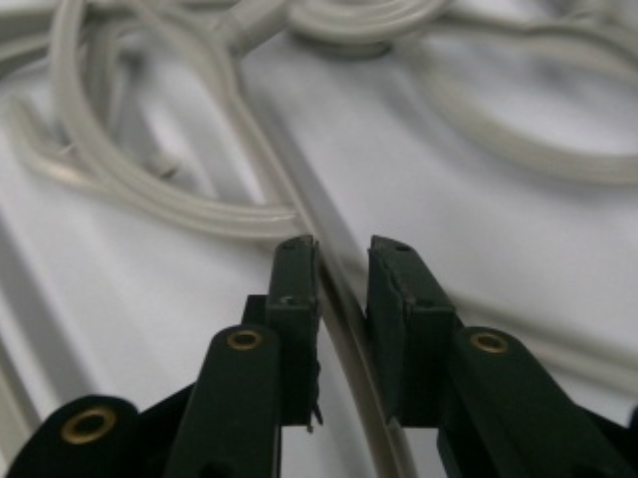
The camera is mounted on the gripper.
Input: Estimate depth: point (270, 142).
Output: 147 millimeters
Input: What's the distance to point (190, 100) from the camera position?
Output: 156 millimeters
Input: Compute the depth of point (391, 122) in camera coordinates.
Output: 155 millimeters
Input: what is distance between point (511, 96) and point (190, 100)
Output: 117 millimeters
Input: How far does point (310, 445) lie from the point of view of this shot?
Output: 120 millimeters
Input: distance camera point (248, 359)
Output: 64 millimeters
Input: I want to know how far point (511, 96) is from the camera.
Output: 160 millimeters
